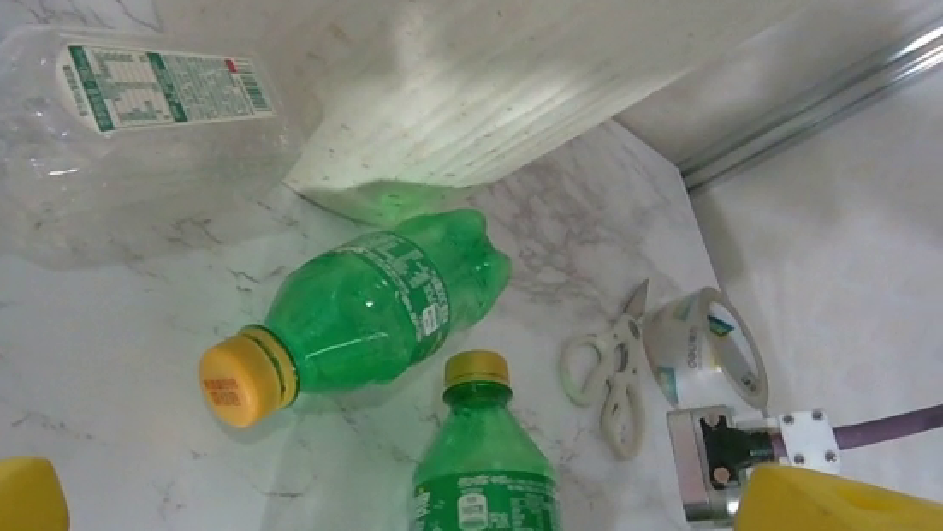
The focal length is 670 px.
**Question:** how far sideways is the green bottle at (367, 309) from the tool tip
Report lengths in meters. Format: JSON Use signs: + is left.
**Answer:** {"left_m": 0.013}

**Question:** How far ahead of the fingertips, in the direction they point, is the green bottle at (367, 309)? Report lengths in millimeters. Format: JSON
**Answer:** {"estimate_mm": 144}

